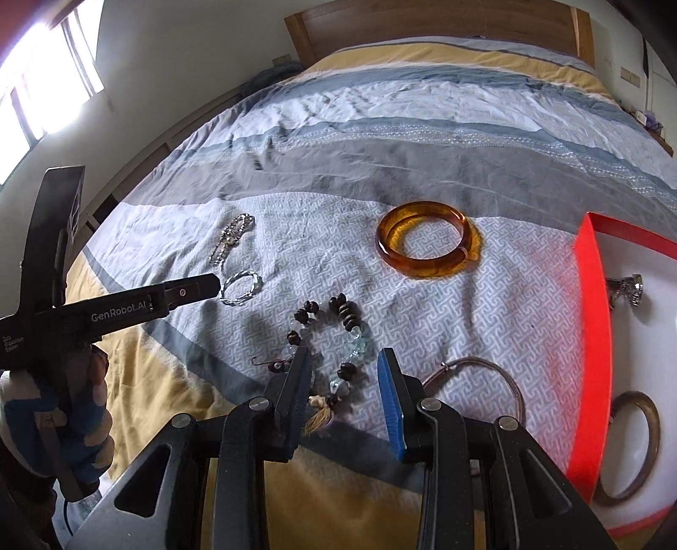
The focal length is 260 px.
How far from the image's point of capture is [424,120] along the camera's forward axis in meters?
0.34

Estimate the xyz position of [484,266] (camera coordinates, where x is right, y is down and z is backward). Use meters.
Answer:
(0.099, -0.016, -0.166)

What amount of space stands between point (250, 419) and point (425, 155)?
308 millimetres

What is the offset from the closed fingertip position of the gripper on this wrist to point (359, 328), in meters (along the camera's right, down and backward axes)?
(0.009, -0.011, -0.036)

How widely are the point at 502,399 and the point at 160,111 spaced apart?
1.81m

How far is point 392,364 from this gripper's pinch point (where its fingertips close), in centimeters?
3.9

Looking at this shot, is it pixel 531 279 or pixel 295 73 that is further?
pixel 295 73

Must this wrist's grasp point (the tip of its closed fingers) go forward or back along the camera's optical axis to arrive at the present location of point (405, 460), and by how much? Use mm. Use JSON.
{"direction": "back", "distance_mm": 71}

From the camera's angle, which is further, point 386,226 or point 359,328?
point 386,226

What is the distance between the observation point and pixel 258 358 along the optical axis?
17.1cm

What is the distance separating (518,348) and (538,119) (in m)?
0.44

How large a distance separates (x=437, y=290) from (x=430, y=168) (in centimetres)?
15.7

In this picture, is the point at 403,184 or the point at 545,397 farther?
the point at 403,184

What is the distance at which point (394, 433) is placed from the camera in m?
0.07

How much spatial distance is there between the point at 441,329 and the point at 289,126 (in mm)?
525

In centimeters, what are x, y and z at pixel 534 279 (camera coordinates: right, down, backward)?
(13.2, -0.6, -14.6)

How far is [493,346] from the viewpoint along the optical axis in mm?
134

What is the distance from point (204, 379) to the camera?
6.76 inches

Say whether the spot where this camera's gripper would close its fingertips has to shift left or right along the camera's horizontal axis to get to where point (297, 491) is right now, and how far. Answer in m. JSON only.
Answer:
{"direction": "left", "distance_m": 0.028}

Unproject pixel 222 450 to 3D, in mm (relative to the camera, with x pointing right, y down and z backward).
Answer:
(-31, 41, -51)

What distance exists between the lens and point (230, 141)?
0.55 m

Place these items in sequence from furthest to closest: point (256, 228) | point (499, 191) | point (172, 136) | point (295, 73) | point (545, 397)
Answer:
1. point (295, 73)
2. point (172, 136)
3. point (256, 228)
4. point (499, 191)
5. point (545, 397)

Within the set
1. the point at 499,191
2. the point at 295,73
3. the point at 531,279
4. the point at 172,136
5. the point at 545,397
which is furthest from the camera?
the point at 295,73

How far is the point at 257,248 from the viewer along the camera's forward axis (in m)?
0.24

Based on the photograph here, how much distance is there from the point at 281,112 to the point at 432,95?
1.339 ft

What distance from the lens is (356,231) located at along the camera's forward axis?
0.22 metres

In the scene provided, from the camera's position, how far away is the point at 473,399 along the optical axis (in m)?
0.12
